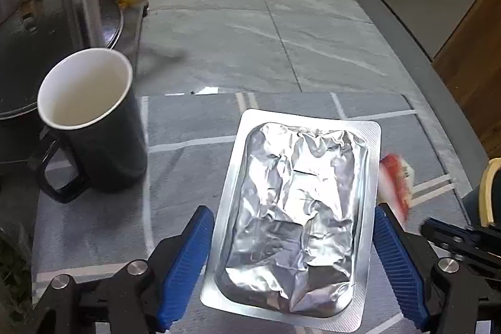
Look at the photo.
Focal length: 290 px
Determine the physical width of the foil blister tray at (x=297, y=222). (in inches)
2.5 inches.
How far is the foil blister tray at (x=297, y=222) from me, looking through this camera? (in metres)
0.109 metres.
